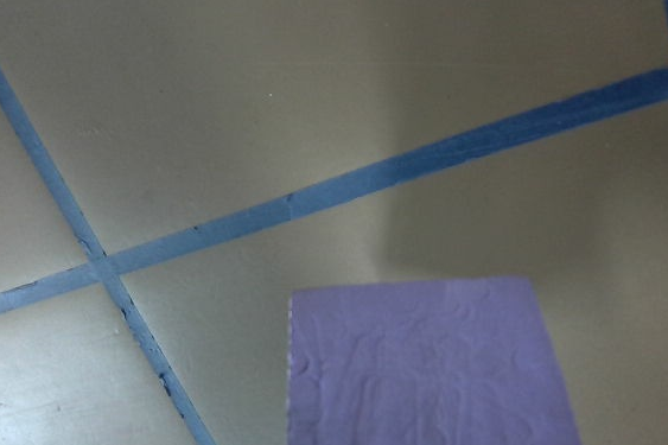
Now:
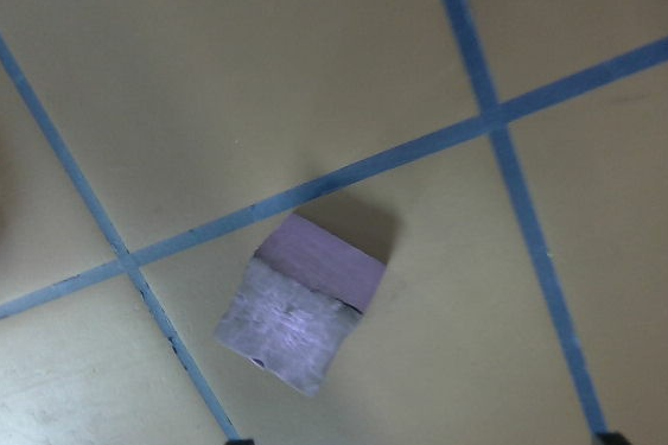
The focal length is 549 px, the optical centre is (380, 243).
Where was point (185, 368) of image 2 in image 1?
[181, 415]
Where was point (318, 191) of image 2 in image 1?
[394, 177]
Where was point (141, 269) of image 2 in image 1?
[123, 279]
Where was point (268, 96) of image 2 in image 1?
[327, 24]
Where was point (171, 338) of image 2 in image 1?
[163, 375]
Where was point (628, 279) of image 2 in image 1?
out of view
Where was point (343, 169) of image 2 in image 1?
[437, 144]
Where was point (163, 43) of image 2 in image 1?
out of view
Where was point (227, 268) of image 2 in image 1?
[246, 285]
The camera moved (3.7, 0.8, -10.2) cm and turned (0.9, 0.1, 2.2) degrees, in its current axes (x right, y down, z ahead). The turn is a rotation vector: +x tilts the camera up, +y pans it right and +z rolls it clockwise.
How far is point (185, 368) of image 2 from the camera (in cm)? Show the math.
Same point in image 1: (181, 415)
Lens distortion: small
Corrected for the turn = (181, 415) rotated by (-0.9, -0.1, -2.2) degrees = (186, 432)
Shift in y = 432 - 368 = 64 px
Pixels from centre = 432 - 243 = 189 px
Depth = (focal length × move down - pixels from centre × move ahead) / shift = (549 × 0.8 - 189 × (-10.2)) / 64 = (439.2 - (-1927.8)) / 64 = 2367 / 64 = 37.0 cm
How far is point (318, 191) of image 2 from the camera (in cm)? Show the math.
Same point in image 1: (394, 177)
Lens distortion: small
Corrected for the turn = (394, 177) rotated by (-0.9, -0.1, -2.2) degrees = (391, 185)
Shift in x = 391 - 318 = 73 px
Pixels from centre = 391 - 380 = 11 px
Depth = (focal length × move right - pixels from centre × move ahead) / shift = (549 × 3.7 - 11 × (-10.2)) / 73 = (2031.3 - (-112.2)) / 73 = 2143.5 / 73 = 29.4 cm
